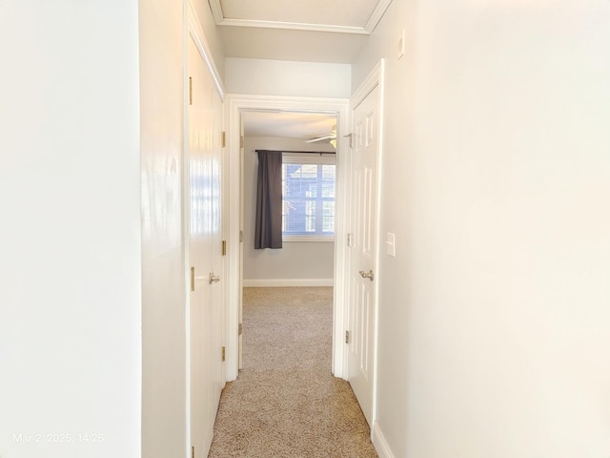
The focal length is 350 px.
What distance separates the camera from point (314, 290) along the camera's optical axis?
17.6ft

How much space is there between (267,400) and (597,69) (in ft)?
7.87

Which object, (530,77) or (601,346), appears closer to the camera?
(601,346)

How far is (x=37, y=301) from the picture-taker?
0.80 m

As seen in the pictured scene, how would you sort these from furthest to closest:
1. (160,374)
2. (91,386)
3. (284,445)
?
(284,445)
(160,374)
(91,386)

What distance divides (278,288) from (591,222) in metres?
4.92

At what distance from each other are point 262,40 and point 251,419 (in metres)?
2.42

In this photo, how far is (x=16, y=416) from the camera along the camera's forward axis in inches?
31.8

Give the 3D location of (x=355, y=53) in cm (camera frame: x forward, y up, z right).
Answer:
(242, 122, 35)

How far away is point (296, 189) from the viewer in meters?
5.53

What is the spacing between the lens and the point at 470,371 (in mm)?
1069

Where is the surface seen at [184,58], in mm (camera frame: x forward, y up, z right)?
(1288, 633, -449)

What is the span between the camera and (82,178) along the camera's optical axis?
79 centimetres

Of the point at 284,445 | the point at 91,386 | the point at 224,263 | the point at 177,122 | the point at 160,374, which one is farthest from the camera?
the point at 224,263

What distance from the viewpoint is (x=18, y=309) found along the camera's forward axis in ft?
2.61

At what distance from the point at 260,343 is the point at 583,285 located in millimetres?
2979

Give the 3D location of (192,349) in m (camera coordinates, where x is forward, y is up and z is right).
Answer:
(1.46, -0.51, -0.48)

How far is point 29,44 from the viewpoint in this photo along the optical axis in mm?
767

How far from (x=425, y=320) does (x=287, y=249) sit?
14.0 feet

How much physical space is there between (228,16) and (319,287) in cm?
421

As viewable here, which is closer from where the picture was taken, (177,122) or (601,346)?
(601,346)

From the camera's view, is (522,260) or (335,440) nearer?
(522,260)

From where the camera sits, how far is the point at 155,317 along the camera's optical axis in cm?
96
